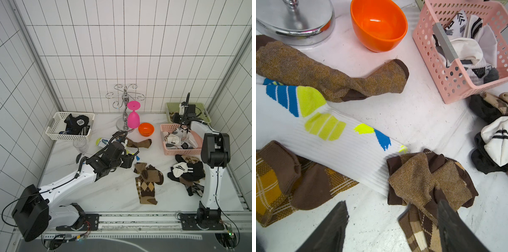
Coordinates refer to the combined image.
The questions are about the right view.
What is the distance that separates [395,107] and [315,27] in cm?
19.8

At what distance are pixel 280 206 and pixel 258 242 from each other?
38 millimetres

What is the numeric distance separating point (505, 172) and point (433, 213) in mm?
242

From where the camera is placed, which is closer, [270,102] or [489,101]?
[270,102]

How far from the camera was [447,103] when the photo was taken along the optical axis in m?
0.316

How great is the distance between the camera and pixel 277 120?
0.198m

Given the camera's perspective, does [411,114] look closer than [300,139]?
No

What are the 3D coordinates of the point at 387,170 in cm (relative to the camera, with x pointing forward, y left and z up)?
(23.1, -1.0, -6.7)

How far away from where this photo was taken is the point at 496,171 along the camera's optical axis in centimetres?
30.9

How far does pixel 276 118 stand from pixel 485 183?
39.6 cm

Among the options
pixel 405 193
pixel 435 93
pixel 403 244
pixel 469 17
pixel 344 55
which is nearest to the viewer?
pixel 405 193

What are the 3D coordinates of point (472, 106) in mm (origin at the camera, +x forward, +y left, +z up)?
(331, -216, 43)

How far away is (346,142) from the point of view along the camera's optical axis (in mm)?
214

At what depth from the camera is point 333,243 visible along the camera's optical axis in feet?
0.241

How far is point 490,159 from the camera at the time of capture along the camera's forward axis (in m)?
0.283

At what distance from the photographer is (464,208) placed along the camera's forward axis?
26.3 centimetres

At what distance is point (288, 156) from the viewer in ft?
0.608
